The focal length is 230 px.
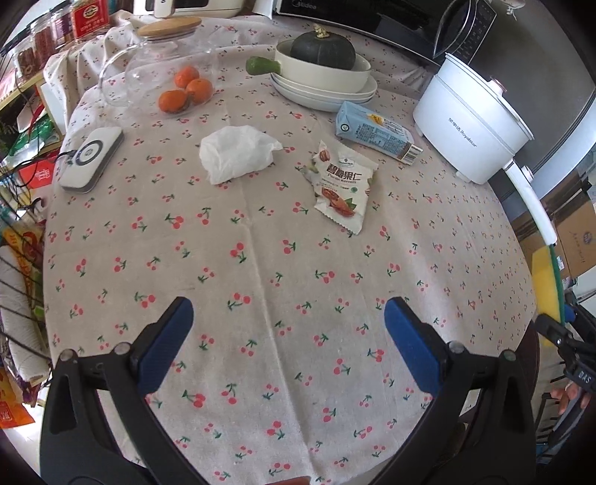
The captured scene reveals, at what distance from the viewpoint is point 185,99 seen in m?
0.24

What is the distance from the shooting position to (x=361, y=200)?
0.23m

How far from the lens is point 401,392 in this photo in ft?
0.51

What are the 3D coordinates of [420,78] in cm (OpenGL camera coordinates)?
(32.4, 38.2, -39.4)

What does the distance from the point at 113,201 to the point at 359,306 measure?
256 mm

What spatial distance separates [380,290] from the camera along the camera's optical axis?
7.88 inches

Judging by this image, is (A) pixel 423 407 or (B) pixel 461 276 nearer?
(A) pixel 423 407

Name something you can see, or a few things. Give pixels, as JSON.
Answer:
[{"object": "sponge", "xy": [544, 284]}]

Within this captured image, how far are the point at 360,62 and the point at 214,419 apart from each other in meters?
0.48

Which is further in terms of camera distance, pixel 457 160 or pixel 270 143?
pixel 457 160

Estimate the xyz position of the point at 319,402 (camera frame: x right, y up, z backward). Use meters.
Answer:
(0.025, -0.132, -0.144)

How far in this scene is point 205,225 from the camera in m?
0.19

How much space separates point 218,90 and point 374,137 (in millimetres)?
236

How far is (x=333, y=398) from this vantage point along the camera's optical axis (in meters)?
0.15

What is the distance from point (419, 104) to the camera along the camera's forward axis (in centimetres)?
34.0

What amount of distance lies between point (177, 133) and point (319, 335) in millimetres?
264

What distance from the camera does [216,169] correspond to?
0.633ft

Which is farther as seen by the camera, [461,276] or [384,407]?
[461,276]
